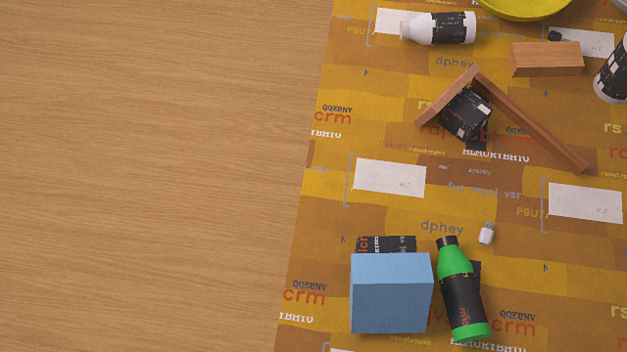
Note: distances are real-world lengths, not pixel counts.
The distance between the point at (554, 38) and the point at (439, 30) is 20 cm.
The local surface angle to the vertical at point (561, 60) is 90 degrees.
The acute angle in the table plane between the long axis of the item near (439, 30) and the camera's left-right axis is 2 degrees.
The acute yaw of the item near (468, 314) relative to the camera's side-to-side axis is 80 degrees.
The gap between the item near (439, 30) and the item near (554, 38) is 13 cm.
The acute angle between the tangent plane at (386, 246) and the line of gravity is 90 degrees.
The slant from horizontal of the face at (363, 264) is 23 degrees.
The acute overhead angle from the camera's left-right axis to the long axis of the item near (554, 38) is 26 degrees.
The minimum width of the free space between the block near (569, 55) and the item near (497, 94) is 5 cm.
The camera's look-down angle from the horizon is 66 degrees.
